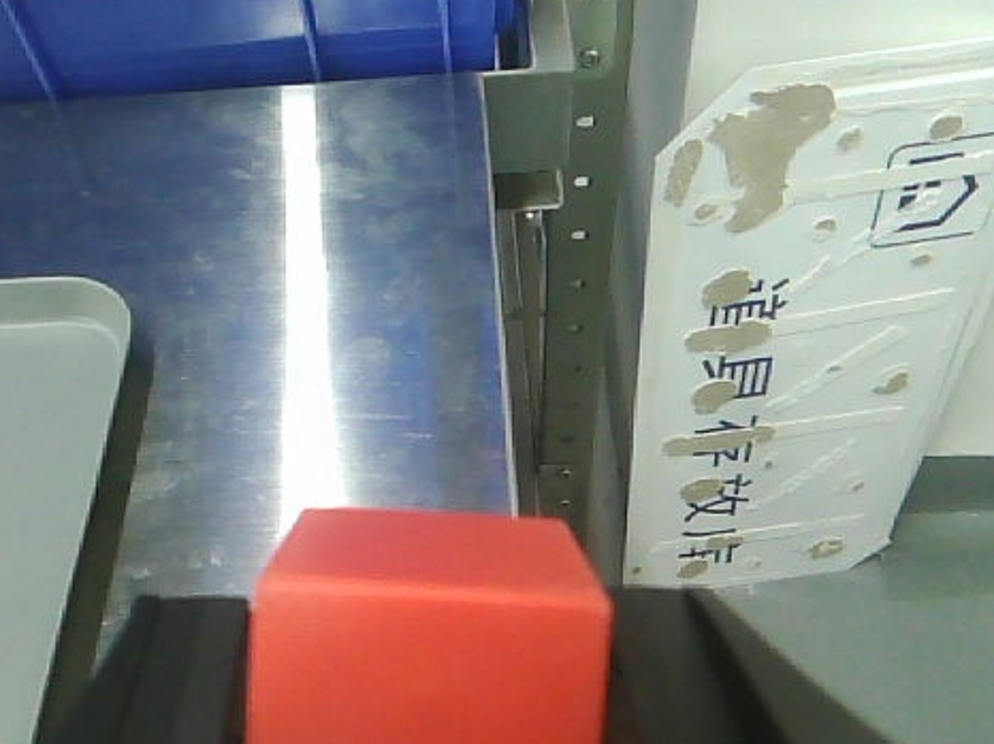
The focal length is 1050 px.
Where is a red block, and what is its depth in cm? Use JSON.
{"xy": [431, 647], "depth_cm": 9.3}
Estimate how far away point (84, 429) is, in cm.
37.7
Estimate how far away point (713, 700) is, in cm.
9.4
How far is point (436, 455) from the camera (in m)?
0.361
